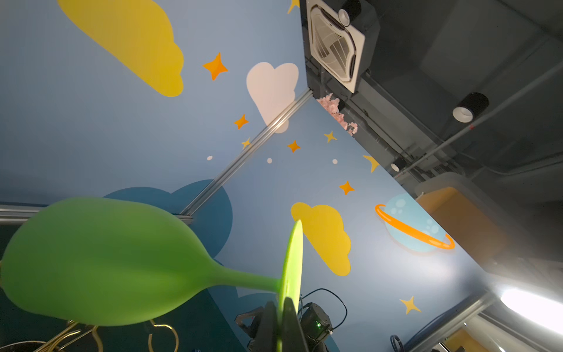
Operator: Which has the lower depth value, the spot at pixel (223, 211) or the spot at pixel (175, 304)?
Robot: spot at pixel (175, 304)
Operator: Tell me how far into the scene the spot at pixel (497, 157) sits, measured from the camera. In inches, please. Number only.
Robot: 95.4
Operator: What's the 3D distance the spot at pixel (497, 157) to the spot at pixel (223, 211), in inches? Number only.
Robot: 131.2
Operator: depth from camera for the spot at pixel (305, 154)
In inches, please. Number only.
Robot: 36.6
